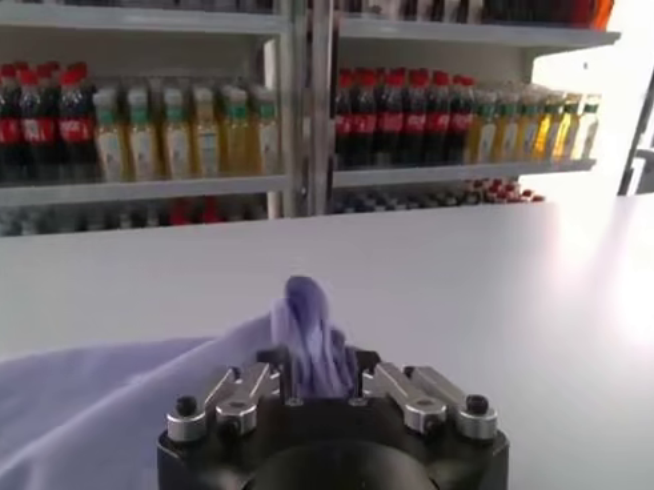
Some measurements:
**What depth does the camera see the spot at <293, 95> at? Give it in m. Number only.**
1.010

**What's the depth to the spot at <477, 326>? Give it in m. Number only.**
0.364

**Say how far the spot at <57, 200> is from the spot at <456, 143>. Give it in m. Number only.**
1.033

